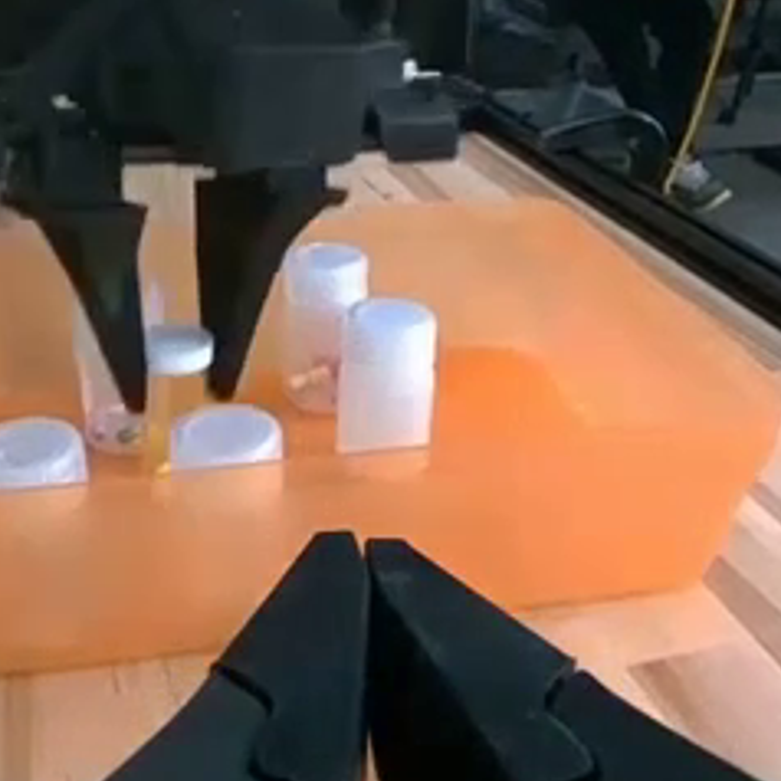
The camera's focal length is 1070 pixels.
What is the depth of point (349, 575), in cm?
9.3
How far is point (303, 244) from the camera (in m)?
0.441
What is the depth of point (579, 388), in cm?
42.8
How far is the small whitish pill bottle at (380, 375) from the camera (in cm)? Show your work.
Actual span ≈ 3.2 cm
Edge pixels: (342, 375), (434, 375)
Apparent span = 434 - 342 = 92 px
Depth = focal length · actual span / apparent span = 1070 · 3.2 / 92 = 37.2 cm
